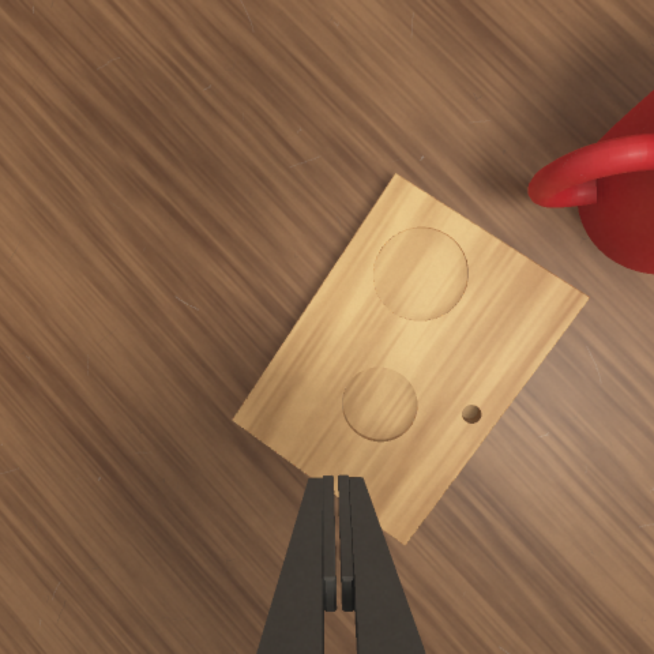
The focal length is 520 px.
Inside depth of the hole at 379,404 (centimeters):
0.4
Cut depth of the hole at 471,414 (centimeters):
0.9
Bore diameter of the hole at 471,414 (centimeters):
0.8
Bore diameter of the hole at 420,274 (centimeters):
4.0
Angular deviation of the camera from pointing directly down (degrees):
8
